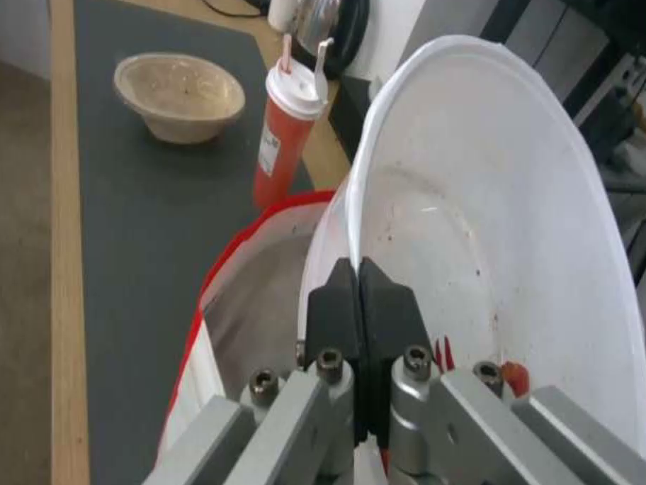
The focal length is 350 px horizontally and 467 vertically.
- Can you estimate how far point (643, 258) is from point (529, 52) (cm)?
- 163.5 centimeters.
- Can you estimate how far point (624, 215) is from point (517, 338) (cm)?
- 238.0 centimeters.
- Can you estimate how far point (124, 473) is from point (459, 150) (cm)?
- 39.5 centimeters.
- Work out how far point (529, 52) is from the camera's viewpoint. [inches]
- 36.4 inches.
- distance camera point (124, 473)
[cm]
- 35.5 centimeters.
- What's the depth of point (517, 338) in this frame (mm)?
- 244 millimeters.
